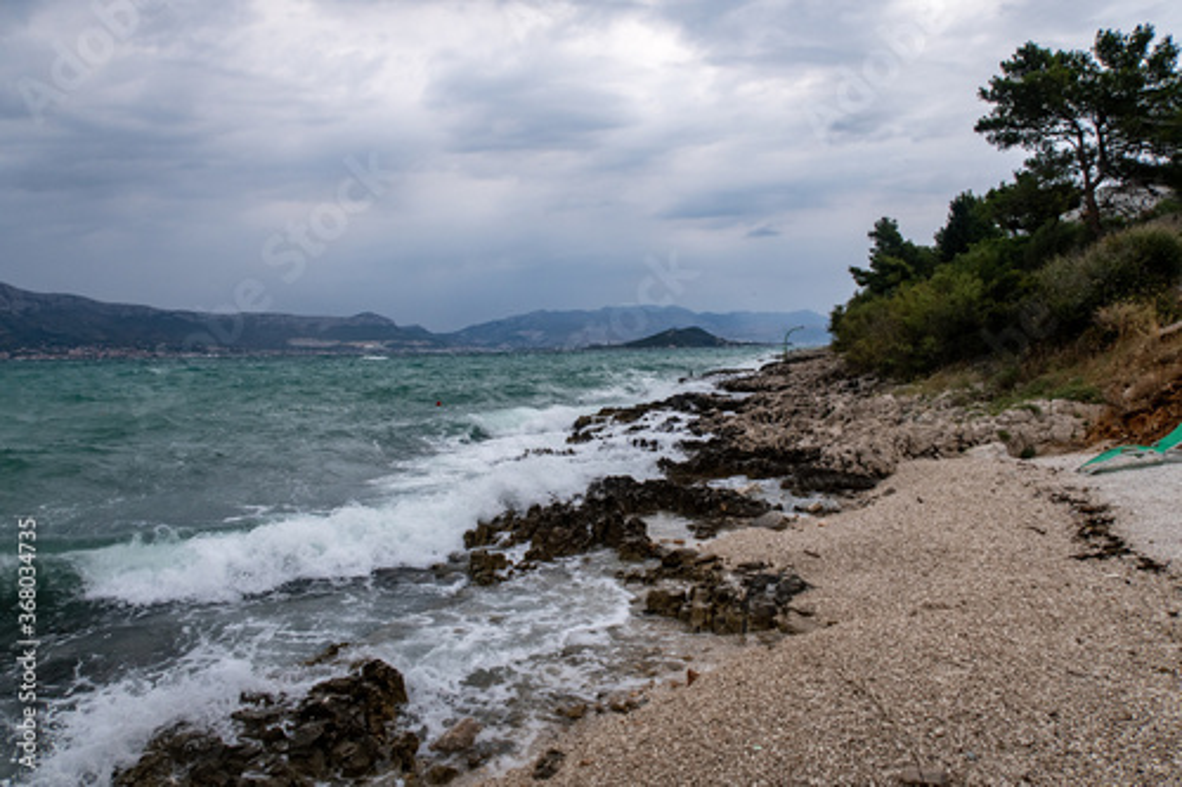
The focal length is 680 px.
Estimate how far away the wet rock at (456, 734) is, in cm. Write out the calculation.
Opposite edges: (440, 752), (478, 722)
Real size ≈ 36.5 cm
Apparent size = sqrt((478 - 440)^2 + (752 - 722)^2) = 48 px
Depth = focal length * real size / apparent size = 680 * 36.5 / 48 = 517.1 cm
